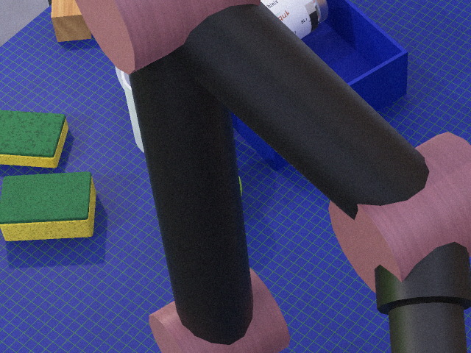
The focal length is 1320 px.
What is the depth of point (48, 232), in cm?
153.0
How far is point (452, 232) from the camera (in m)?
0.964
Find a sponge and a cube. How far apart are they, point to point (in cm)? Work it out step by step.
Sponge: at (47, 206), depth: about 152.2 cm
Cube: at (68, 21), depth: about 171.6 cm
Difference in the image plane: about 23.5 cm
Depth difference = 171.6 - 152.2 = 19.4 cm
Straight-line distance = sqrt(difference in the image plane^2 + depth difference^2) = sqrt(23.5^2 + 19.4^2) = 30.5 cm
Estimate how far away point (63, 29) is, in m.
1.726
